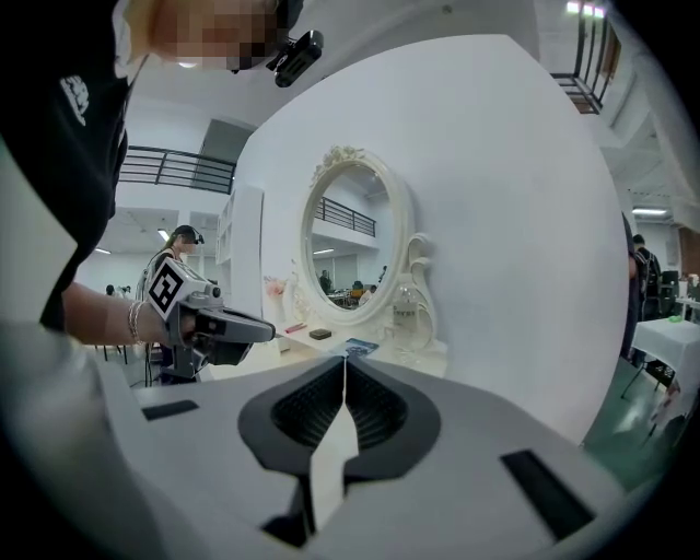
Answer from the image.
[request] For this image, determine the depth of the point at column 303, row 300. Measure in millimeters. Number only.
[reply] 752
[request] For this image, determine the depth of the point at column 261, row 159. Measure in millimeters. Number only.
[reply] 1485
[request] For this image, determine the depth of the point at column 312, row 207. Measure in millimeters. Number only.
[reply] 734
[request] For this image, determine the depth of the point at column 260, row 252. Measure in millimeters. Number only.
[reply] 1329
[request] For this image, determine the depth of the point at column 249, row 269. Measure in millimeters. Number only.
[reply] 1267
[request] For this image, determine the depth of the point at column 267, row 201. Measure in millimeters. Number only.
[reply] 1260
